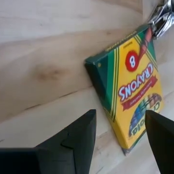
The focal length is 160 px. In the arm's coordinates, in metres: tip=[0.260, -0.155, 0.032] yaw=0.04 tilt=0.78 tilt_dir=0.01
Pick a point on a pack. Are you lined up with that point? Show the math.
Pack: pixel (132, 91)
Where the gripper would land, going straight down: (103, 107)
Gap right in the picture ≈ 0.029 m
Gap up in the picture ≈ 0.006 m
Picture right, in the arm's axes = (cos(yaw), sin(yaw)) = (cos(0.04), sin(0.04)) = (0.999, 0.040)
Picture up, in the arm's axes = (-sin(yaw), cos(yaw)) = (-0.040, 0.999)
Move = gap right × picture right + gap up × picture up = 0.029 × (0.999, 0.040) + 0.006 × (-0.040, 0.999) = (0.029, 0.007) m
Target = tip + move = (0.260, -0.155) + (0.029, 0.007) = (0.289, -0.148) m
Distance to move = √(0.029² + 0.007²) = 0.030 m
Lined up (within 0.02 m)? 0.030 ≥ 0.02, so no
